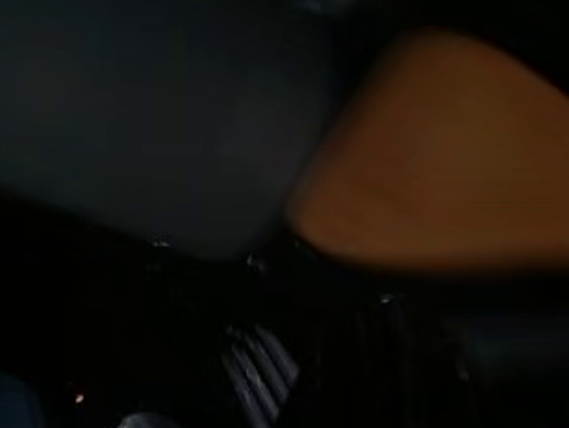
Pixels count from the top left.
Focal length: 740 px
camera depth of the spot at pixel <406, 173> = 22.2 centimeters
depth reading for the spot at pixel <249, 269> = 27.8 centimeters
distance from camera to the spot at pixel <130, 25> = 22.3 centimeters
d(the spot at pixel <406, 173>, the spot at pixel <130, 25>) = 9.3 centimeters
